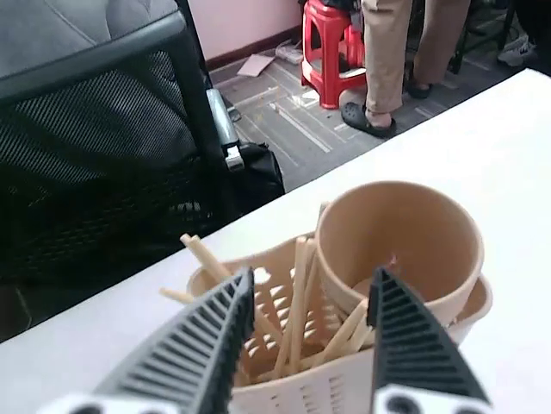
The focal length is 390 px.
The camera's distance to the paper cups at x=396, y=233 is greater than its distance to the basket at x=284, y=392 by 4 cm.
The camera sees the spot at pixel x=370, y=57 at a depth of 144 cm.
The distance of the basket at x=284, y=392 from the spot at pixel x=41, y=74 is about 36 cm.
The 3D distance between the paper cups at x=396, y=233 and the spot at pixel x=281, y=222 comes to 22 cm.
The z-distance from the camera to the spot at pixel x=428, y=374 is 8 cm.
